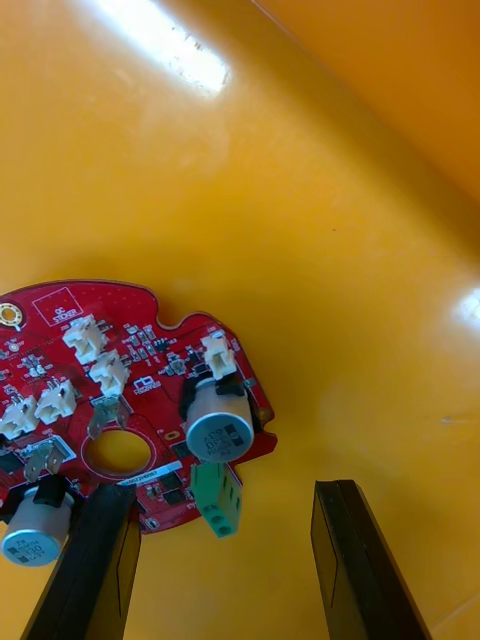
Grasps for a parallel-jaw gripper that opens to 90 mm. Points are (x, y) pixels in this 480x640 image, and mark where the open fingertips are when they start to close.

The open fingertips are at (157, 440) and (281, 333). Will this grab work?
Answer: Yes

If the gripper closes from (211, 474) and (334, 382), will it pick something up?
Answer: No

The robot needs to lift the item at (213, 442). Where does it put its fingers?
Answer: [[147, 362], [287, 411]]

